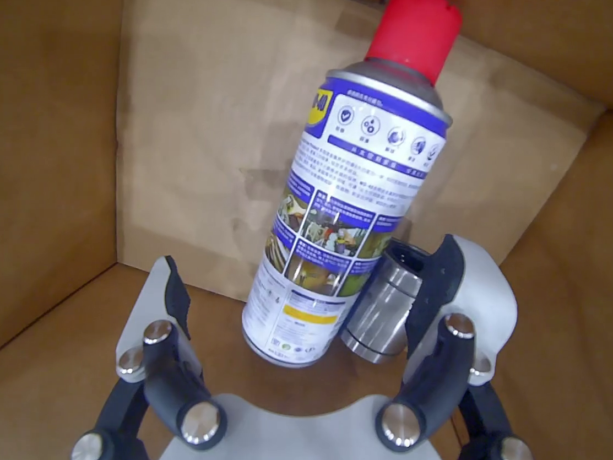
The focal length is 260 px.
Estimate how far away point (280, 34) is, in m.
0.14
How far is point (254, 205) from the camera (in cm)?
18.5
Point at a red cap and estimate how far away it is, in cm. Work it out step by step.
Position in the image: (415, 36)
Endpoints: (382, 18), (451, 47)
Size in the image = sqrt((451 - 382)^2 + (47 - 18)^2) = 75 px
Physical size ≈ 3.1 cm
Distance = focal length * physical size / size in the image = 260 * 3.1 / 75 = 10.7 cm
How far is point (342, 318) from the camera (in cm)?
15.6
